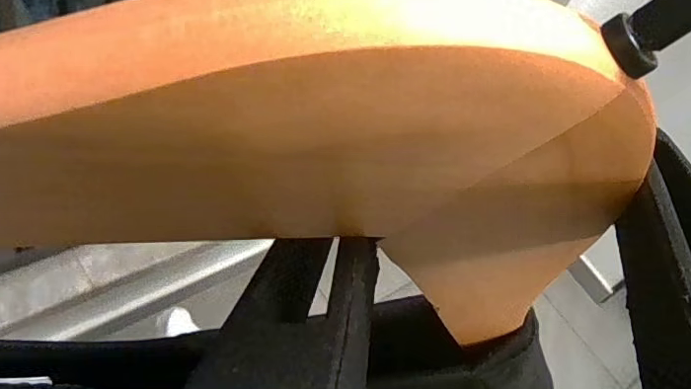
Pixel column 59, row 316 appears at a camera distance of 1.24 m.
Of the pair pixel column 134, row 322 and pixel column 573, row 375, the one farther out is pixel column 573, row 375.
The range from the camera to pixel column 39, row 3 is 0.83 m.
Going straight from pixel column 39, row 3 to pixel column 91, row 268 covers 0.60 m.
